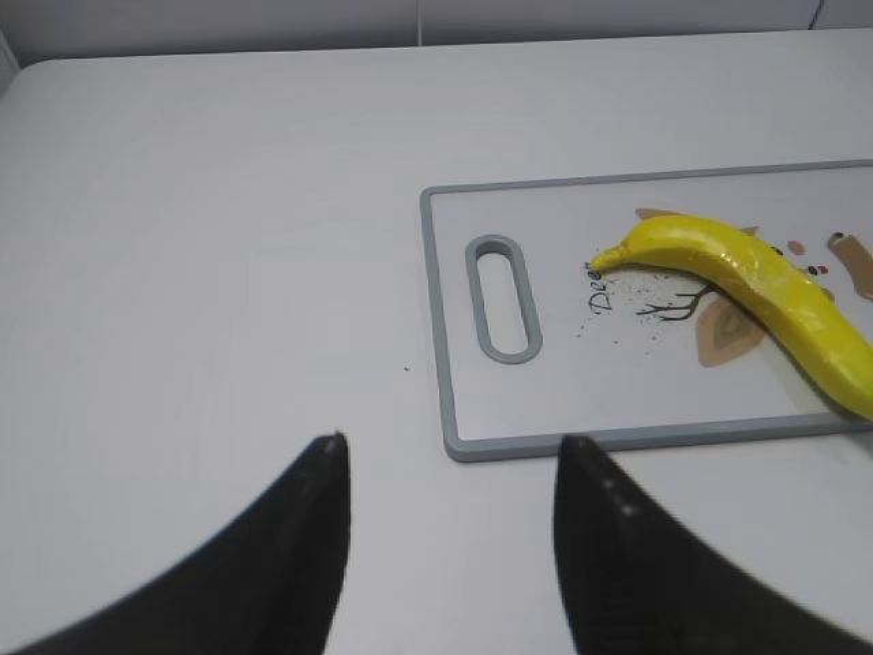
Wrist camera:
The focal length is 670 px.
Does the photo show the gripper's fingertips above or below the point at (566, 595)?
above

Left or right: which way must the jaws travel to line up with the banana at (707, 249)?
right

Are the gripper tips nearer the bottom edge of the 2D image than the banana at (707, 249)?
yes

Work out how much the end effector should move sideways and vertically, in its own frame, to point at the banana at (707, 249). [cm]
right 16.7, down 4.3

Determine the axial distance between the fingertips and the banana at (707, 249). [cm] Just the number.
31.7

